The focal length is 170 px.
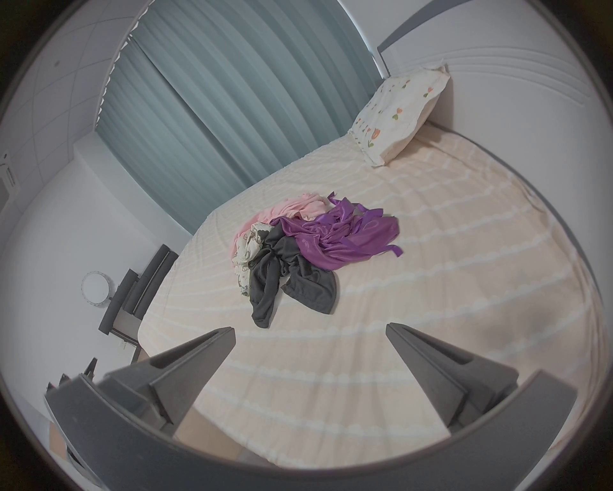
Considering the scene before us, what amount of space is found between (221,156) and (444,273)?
6.482ft

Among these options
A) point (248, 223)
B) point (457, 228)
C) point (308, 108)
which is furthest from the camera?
point (308, 108)

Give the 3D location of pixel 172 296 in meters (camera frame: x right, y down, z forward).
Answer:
(-0.791, 0.299, 0.798)

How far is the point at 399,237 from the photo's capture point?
312 mm

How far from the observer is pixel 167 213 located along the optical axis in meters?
2.286

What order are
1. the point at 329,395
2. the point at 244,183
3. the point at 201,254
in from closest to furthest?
1. the point at 329,395
2. the point at 201,254
3. the point at 244,183

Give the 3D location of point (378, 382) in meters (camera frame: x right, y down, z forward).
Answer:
(0.101, 0.191, 0.180)

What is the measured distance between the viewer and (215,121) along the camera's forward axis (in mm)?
1237

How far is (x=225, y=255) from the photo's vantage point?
2.343 feet

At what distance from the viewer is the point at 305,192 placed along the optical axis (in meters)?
0.686

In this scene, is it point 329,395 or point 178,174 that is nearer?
point 329,395

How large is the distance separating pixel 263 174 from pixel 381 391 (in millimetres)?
1857

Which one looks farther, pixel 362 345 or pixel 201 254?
pixel 201 254

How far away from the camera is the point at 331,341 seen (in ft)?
0.848

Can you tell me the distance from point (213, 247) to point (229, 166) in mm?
1139

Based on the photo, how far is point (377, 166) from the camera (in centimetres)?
50.8

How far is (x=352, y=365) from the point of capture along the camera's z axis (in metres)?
0.215

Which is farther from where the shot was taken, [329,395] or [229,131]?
[229,131]

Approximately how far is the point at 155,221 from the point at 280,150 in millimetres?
2351

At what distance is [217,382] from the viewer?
0.305m

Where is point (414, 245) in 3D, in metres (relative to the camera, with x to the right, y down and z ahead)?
(0.208, 0.000, 0.284)

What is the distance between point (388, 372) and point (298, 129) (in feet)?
5.355

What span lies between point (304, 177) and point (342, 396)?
859 millimetres
